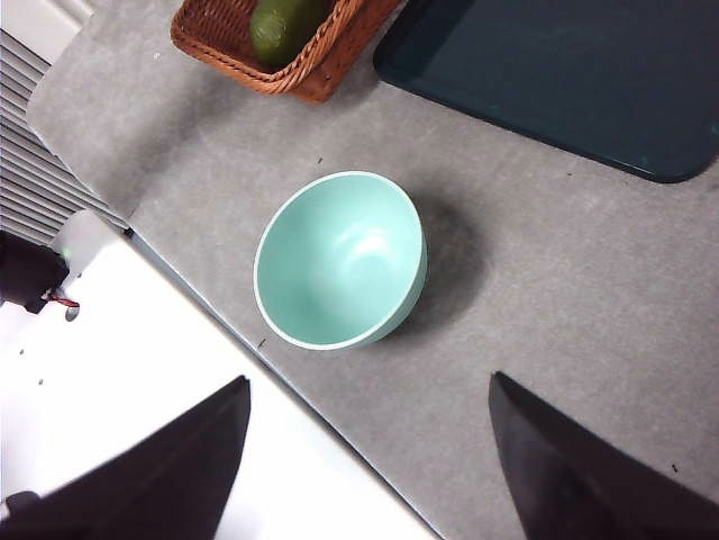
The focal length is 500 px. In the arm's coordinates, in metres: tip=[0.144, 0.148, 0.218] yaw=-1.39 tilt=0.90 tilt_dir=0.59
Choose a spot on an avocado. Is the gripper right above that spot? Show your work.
Avocado: pixel (282, 25)
Going straight down, the gripper lands at: (526, 457)
Gap right in the picture: about -0.148 m
Gap up in the picture: about 0.342 m
Picture right, in the arm's axes = (cos(yaw), sin(yaw)) = (cos(-1.39), sin(-1.39)) = (0.180, -0.984)
Picture up, in the arm's axes = (-sin(yaw), cos(yaw)) = (0.984, 0.180)
Move = gap right * picture right + gap up * picture up = -0.148 * (0.180, -0.984) + 0.342 * (0.984, 0.180) = (0.310, 0.207) m
Target = tip + move = (0.144, 0.148) + (0.310, 0.207) = (0.454, 0.355) m
Length of the move = sqrt(0.310^2 + 0.207^2) = 0.373 m
Lined up (within 0.02 m)? 0.373 >= 0.02, so no
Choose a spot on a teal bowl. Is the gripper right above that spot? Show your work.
Teal bowl: pixel (338, 259)
Going straight down, the gripper lands at: (526, 457)
Gap right in the picture: about -0.117 m
Gap up in the picture: about 0.140 m
Picture right, in the arm's axes = (cos(yaw), sin(yaw)) = (cos(-1.39), sin(-1.39)) = (0.180, -0.984)
Picture up, in the arm's axes = (-sin(yaw), cos(yaw)) = (0.984, 0.180)
Move = gap right * picture right + gap up * picture up = -0.117 * (0.180, -0.984) + 0.140 * (0.984, 0.180) = (0.117, 0.140) m
Target = tip + move = (0.144, 0.148) + (0.117, 0.140) = (0.261, 0.288) m
Length of the move = sqrt(0.117^2 + 0.140^2) = 0.182 m
Lined up (within 0.02 m)? 0.182 >= 0.02, so no
